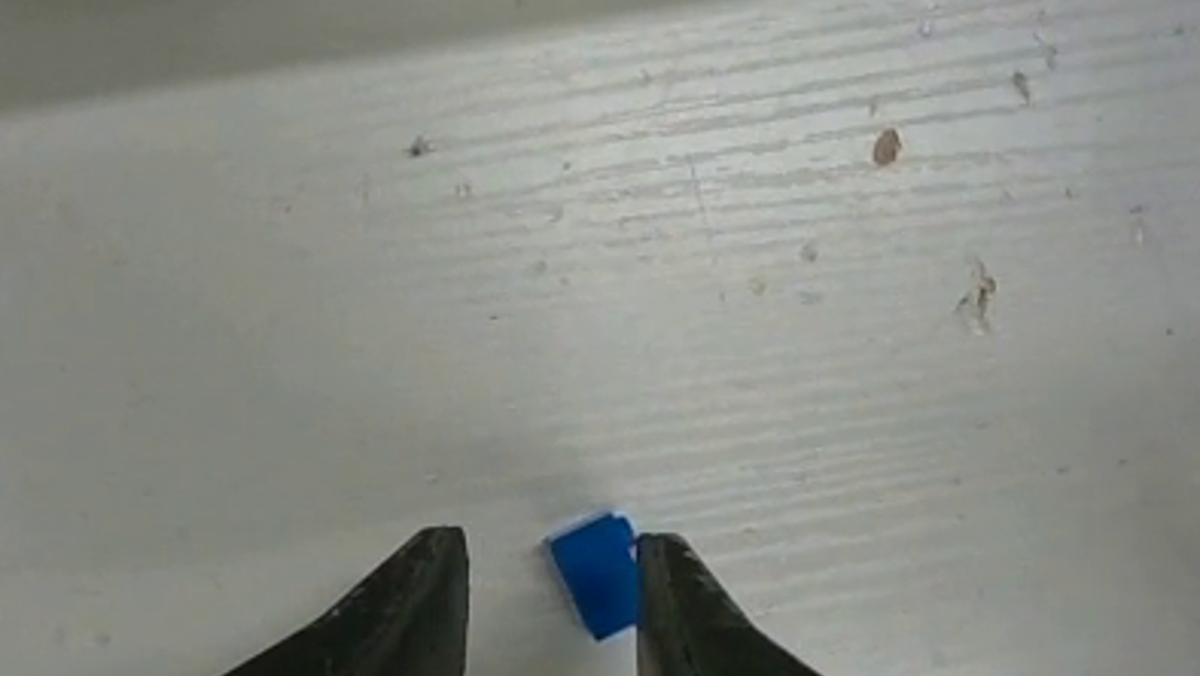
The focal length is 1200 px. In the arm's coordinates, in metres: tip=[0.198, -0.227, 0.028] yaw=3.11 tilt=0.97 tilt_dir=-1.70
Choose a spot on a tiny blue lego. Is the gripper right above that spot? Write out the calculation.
Tiny blue lego: at (595, 549)
Where the gripper would land: (554, 553)
Offset right in the picture ≈ 0.005 m
Offset up in the picture ≈ 0.000 m
Picture right, in the arm's axes = (cos(yaw), sin(yaw)) = (cos(3.11), sin(3.11)) = (-1.000, 0.032)
Picture up, in the arm's axes = (-sin(yaw), cos(yaw)) = (-0.032, -1.000)
Move = offset right · picture right + offset up · picture up = 0.005 · (-1.000, 0.032) + 0.000 · (-0.032, -1.000) = (-0.005, 0.000) m
New position = tip + move = (0.198, -0.227) + (-0.005, 0.000) = (0.193, -0.227) m
Length of the move = √((-0.005)² + 0.000²) = 0.005 m
Lined up (within 0.02 m)? 0.005 < 0.02, so yes
